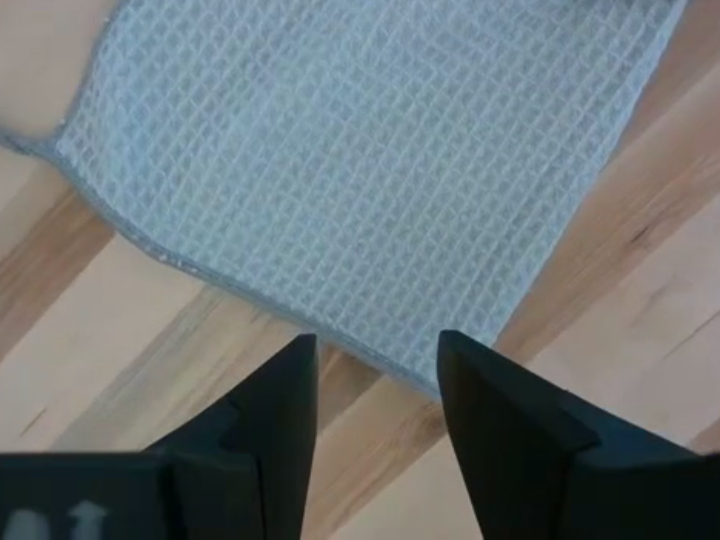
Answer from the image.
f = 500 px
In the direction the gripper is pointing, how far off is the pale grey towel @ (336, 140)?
120 mm
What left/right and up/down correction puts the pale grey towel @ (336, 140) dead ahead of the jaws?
left by 8 mm, then up by 34 mm
